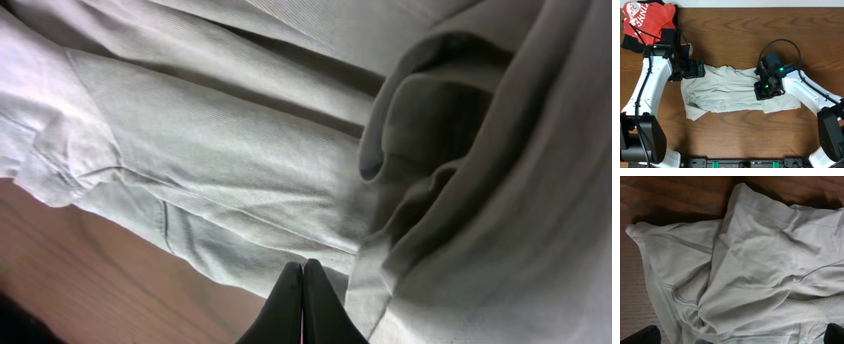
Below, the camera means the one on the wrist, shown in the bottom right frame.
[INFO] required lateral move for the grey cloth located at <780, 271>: Right.
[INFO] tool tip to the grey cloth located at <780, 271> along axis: 0.105 m.
